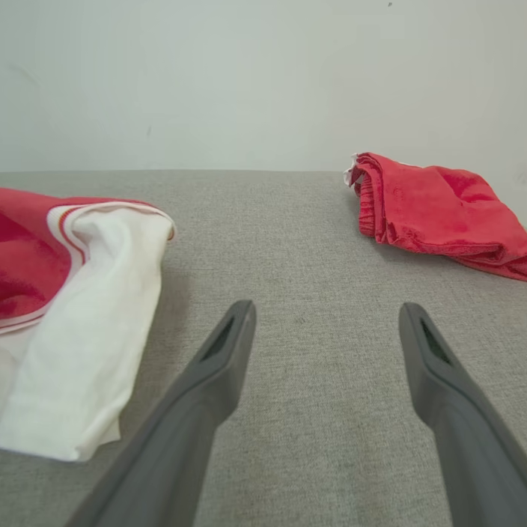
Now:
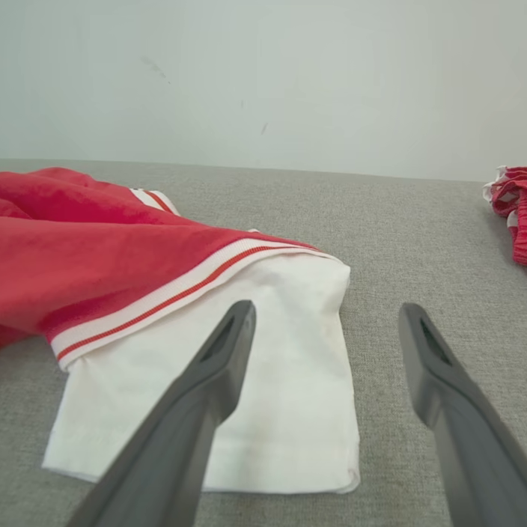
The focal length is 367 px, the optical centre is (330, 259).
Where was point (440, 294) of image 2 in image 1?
[291, 266]
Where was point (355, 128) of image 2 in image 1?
[243, 128]
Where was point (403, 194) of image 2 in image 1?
[275, 185]
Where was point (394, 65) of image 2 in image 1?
[273, 67]
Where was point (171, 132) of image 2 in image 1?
[51, 141]
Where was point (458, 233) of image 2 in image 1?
[318, 214]
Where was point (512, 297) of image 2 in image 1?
[355, 263]
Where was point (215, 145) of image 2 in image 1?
[101, 152]
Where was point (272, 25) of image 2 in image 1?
[147, 30]
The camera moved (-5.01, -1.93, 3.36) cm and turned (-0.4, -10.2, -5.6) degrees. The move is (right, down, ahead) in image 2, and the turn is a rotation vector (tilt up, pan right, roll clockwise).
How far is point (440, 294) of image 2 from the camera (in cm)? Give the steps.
Match in image 1: (291, 266)
Lens distortion: small
Without the rotation = (291, 266) rotated by (0.4, 10.2, 5.6) degrees = (356, 263)
Shift in x = 356 − 440 = -84 px
Pixels from centre = 356 − 330 = 26 px
Depth = (focal length × move right − pixels from centre × move ahead) ÷ shift = (367 × (-5.01) − 26 × 3.36) ÷ (-84) = (-1838.67 − 87.36) ÷ (-84) = -1926.03 ÷ (-84) = 22.9 cm
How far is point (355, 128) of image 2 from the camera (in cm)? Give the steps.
Match in image 1: (243, 128)
Lens distortion: small
Without the rotation = (243, 128) rotated by (0.4, 10.2, 5.6) degrees = (323, 124)
Shift in x = 323 − 355 = -32 px
Pixels from centre = 323 − 330 = -7 px
Depth = (focal length × move right − pixels from centre × move ahead) ÷ shift = (367 × (-5.01) − (-7) × 3.36) ÷ (-32) = (-1838.67 − (-23.52)) ÷ (-32) = -1815.15 ÷ (-32) = 56.7 cm
